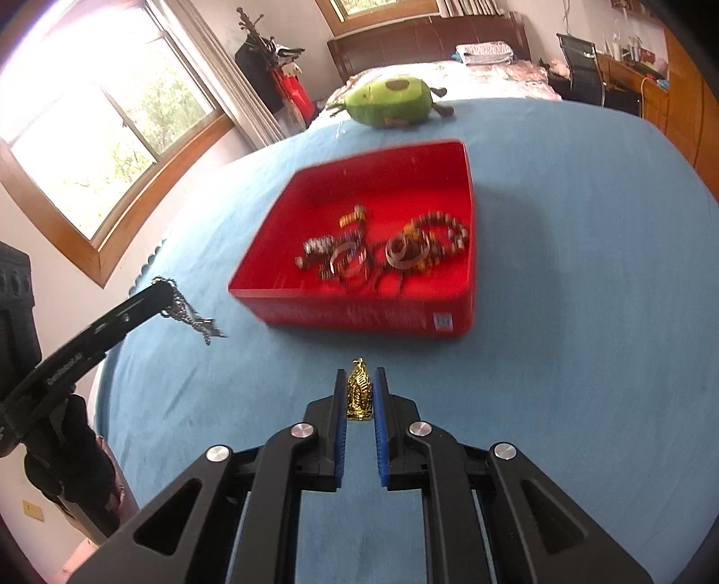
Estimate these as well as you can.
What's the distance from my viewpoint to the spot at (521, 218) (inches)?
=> About 10.6 inches.
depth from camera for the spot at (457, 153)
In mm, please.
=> That's 292 millimeters.
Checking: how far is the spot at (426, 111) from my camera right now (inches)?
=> Roughly 17.3 inches from the viewpoint.
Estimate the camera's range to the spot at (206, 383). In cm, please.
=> Roughly 32.0 centimeters from the viewpoint.
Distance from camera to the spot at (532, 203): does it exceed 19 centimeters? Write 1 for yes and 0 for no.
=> 1
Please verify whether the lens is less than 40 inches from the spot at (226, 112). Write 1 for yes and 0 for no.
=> 0
